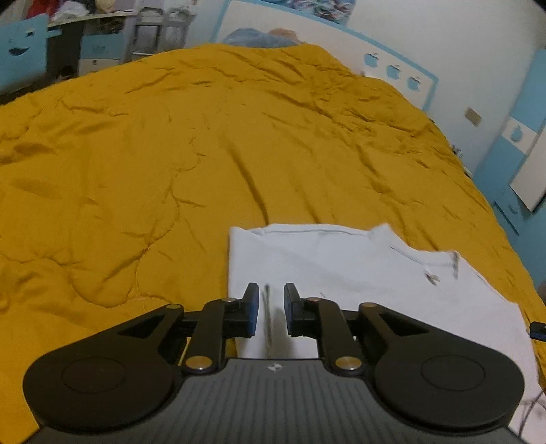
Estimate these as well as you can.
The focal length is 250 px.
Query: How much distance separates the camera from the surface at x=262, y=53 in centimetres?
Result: 94.8
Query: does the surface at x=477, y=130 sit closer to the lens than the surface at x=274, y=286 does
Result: No.
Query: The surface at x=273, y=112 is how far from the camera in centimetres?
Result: 60.6
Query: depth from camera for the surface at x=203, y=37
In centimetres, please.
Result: 132.1
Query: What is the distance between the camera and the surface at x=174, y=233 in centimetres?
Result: 22.9
